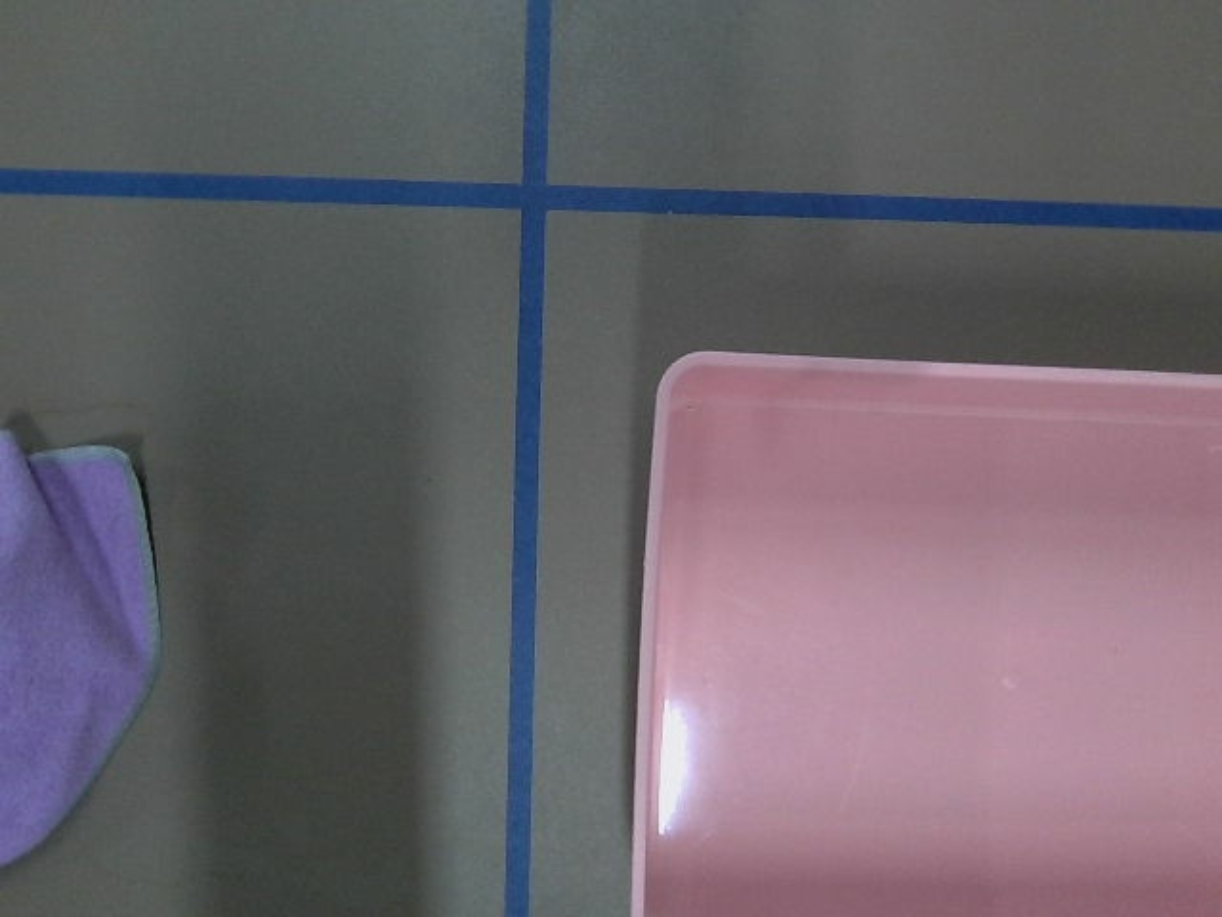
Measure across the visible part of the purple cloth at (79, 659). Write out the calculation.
Physical span ≈ 14.1 cm
Endpoints: (79, 447), (79, 799)
Span in the image = 799 − 447 = 352 px
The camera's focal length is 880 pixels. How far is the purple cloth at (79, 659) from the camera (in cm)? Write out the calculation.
Distance from the camera = focal length × physical span ÷ span in the image = 880 × 14.1 ÷ 352 = 35.2 cm
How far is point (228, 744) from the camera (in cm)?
36.4
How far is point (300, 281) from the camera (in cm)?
35.9
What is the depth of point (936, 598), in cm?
36.9
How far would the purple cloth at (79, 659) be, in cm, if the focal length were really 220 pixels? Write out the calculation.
Distance from the camera = focal length × physical span ÷ span in the image = 220 × 14.1 ÷ 352 = 8.8 cm
